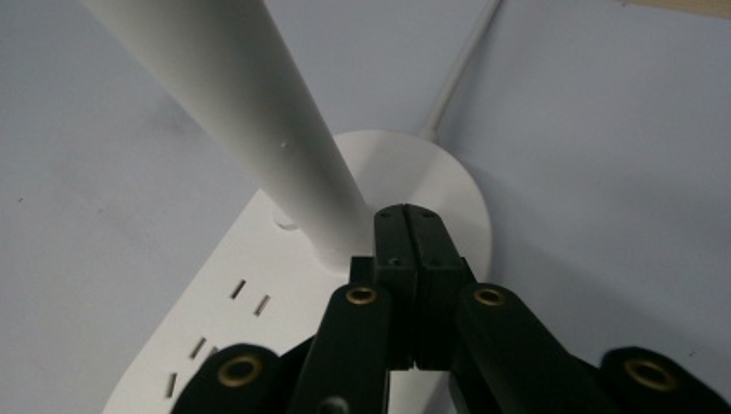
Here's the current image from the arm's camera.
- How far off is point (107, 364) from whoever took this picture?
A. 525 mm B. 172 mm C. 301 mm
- B
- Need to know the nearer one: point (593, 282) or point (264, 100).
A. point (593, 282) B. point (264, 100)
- B
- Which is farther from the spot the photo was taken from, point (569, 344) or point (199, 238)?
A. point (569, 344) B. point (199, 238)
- B
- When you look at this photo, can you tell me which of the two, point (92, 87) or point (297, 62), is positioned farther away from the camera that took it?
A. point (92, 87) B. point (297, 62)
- A
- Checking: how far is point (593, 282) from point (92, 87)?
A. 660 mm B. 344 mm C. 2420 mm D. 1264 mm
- B
